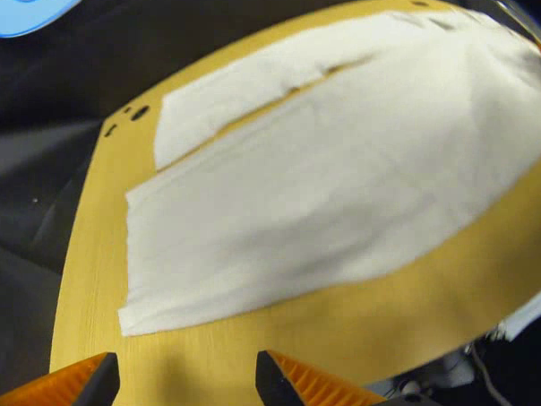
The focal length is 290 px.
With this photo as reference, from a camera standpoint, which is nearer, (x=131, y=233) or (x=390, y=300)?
(x=390, y=300)

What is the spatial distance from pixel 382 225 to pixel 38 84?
0.733 meters

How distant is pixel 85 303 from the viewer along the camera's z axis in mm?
305

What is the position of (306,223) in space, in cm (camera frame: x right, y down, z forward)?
(3.4, 2.1, 26.2)

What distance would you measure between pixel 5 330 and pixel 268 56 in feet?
3.057

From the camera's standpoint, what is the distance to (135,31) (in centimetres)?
47.4

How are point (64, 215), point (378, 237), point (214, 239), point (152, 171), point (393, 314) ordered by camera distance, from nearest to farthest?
point (393, 314) → point (378, 237) → point (214, 239) → point (152, 171) → point (64, 215)

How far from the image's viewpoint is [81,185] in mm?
661

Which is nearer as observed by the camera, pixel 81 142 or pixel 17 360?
pixel 17 360

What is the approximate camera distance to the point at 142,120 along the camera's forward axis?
0.550m

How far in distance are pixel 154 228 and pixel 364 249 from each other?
0.249m

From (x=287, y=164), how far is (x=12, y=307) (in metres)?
0.734

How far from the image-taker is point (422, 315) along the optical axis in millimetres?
179

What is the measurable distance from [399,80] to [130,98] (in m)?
0.625

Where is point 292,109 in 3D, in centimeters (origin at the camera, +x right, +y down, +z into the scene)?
(3.6, -14.1, 37.1)

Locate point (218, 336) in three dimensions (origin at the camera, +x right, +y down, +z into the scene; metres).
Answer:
(-0.039, 0.132, 0.223)

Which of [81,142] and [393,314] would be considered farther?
[81,142]

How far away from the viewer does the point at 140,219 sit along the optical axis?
1.173 feet

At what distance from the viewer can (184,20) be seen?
49.7 cm

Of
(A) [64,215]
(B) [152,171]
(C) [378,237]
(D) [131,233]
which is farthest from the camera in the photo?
(A) [64,215]

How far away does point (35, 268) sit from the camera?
1.799 ft

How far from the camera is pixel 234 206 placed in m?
0.306

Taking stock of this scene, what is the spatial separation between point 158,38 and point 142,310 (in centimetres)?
62.2
